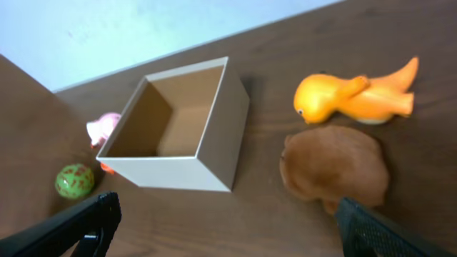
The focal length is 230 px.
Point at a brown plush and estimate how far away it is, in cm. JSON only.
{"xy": [332, 167], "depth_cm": 22.0}
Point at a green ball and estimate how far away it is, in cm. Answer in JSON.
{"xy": [75, 177], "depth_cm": 43.1}
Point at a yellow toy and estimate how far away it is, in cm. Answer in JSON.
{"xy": [370, 99], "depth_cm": 27.3}
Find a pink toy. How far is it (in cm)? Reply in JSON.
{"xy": [101, 127], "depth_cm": 52.3}
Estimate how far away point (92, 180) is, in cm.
45.9
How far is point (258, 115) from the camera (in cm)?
40.2
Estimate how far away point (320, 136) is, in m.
0.234
